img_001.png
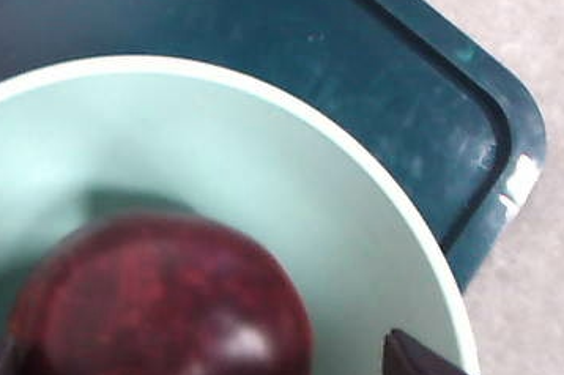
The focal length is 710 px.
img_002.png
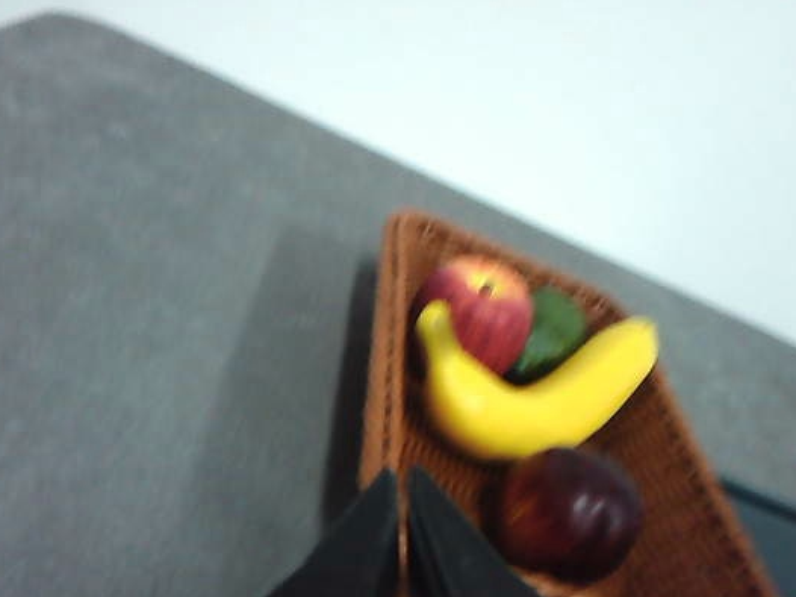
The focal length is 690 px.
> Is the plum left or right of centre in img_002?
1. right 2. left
1. right
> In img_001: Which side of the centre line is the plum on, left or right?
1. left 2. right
1. left
